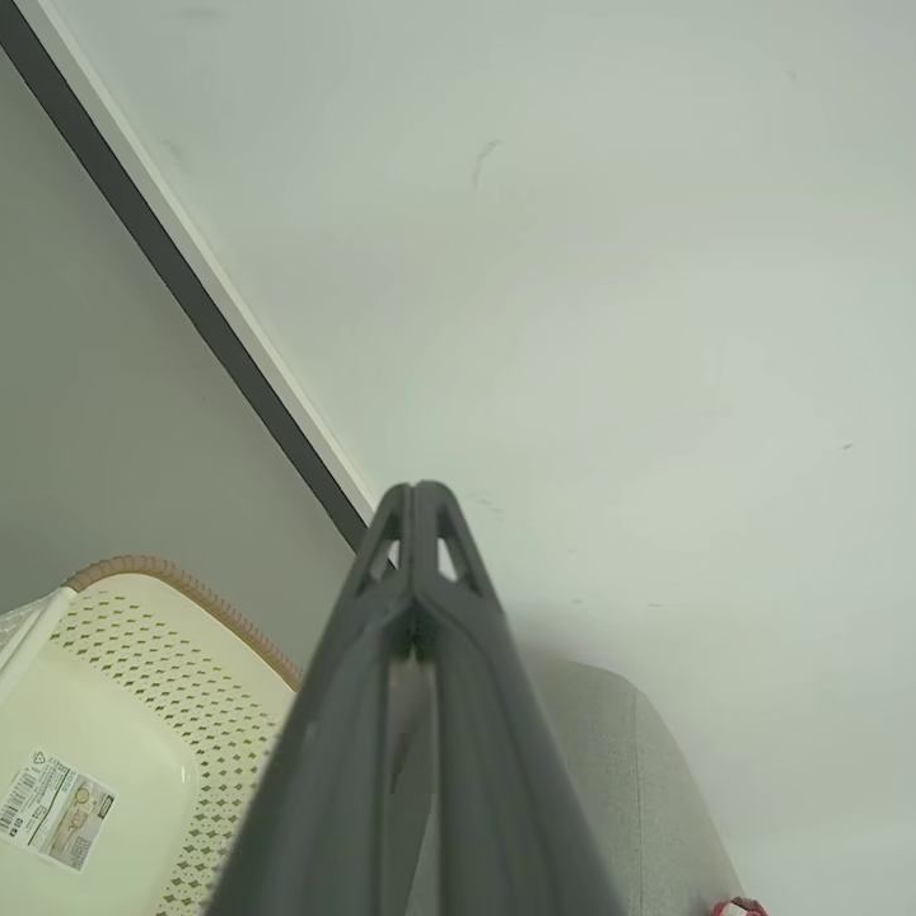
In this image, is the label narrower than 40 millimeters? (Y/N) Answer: N
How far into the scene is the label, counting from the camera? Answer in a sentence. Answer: Seen from the camera, the label lies at a depth of 446 millimeters.
